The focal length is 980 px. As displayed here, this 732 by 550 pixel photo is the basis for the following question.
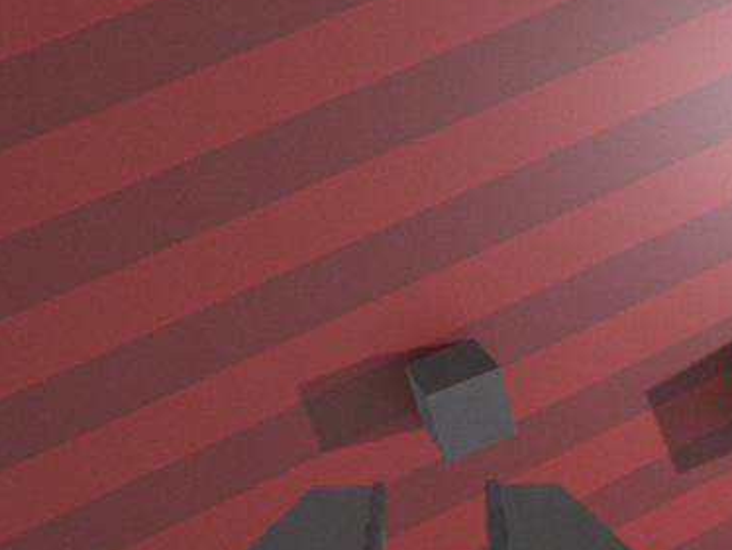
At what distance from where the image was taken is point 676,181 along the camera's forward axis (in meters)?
0.415

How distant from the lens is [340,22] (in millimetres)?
364

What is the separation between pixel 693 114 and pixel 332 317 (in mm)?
175

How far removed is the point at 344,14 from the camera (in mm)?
364

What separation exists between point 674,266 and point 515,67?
0.390 ft

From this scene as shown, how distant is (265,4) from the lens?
35.7 centimetres

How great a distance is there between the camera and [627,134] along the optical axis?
0.403 meters

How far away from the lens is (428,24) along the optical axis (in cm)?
37.1

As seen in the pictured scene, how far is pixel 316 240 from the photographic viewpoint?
15.26 inches

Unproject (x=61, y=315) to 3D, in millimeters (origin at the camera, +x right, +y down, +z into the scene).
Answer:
(-112, 15, 375)

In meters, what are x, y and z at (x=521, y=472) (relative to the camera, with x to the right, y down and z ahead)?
(0.072, 0.091, 0.443)

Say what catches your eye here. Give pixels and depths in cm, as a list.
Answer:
- block (462,399): 38.7 cm

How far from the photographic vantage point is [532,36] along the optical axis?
15.01 inches
